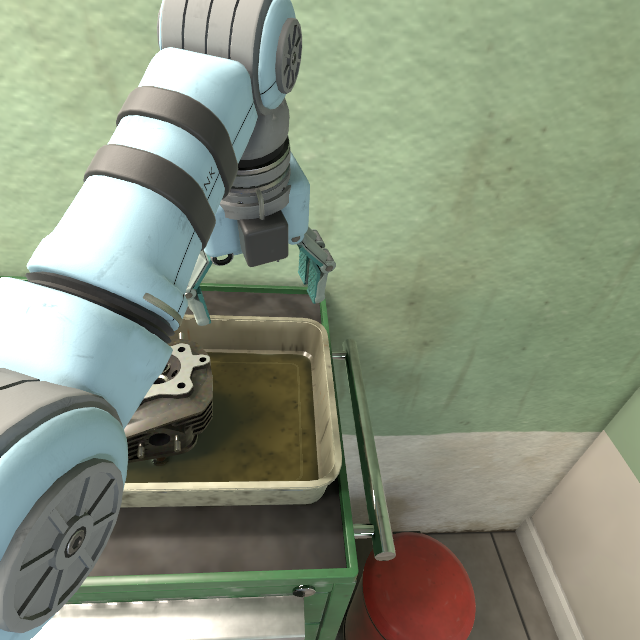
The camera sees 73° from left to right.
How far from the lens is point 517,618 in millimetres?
1254

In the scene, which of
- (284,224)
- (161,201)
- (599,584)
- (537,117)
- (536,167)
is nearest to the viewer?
(161,201)

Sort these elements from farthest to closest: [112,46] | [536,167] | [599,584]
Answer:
[599,584] → [536,167] → [112,46]

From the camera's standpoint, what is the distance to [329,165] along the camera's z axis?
0.621 m

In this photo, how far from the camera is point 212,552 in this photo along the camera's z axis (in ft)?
1.371

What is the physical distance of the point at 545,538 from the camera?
131.6cm

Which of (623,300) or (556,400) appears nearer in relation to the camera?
(623,300)

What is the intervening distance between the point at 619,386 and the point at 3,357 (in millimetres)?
1162

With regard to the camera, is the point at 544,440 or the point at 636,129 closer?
the point at 636,129

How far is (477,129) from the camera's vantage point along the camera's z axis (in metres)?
0.602

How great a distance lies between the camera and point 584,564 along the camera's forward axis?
1.151 m

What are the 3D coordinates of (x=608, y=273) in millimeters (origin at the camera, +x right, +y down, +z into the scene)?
(516, -83, 779)

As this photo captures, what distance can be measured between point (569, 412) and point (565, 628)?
0.651 meters

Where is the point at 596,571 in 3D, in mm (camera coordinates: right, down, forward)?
(705, 641, 1109)

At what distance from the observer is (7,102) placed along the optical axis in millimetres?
544

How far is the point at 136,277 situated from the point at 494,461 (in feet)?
3.924

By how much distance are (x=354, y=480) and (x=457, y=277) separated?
674 millimetres

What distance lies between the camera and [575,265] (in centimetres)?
76.3

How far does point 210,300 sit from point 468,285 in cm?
45.0

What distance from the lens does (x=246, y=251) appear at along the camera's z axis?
12.06 inches

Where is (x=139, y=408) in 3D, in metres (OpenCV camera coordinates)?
(-0.180, 0.088, 0.435)

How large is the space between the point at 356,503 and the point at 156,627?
93.8 centimetres

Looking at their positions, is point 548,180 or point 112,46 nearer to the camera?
point 112,46
